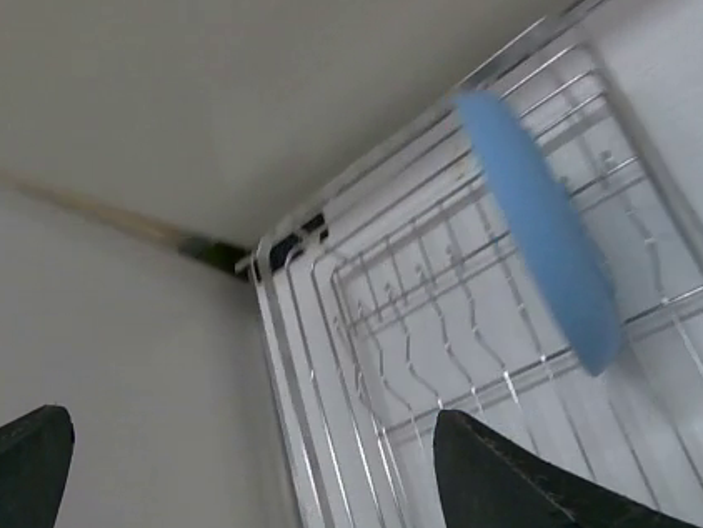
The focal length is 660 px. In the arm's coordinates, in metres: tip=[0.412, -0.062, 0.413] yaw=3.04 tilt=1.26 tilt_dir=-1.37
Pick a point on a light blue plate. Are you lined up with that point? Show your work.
Light blue plate: pixel (560, 255)
Where the gripper would land, going straight down: (668, 488)
Gap right in the picture ≈ 0.003 m
Gap up in the picture ≈ 0.111 m
Picture right, in the arm's axes = (cos(yaw), sin(yaw)) = (cos(3.04), sin(3.04)) = (-0.995, 0.101)
Picture up, in the arm's axes = (-sin(yaw), cos(yaw)) = (-0.101, -0.995)
Move = gap right · picture right + gap up · picture up = 0.003 · (-0.995, 0.101) + 0.111 · (-0.101, -0.995) = (-0.014, -0.110) m
Target = tip + move = (0.412, -0.062) + (-0.014, -0.110) = (0.398, -0.172) m
Distance to move = √((-0.014)² + (-0.110)²) = 0.111 m
Lined up (within 0.02 m)? 0.111 ≥ 0.02, so no
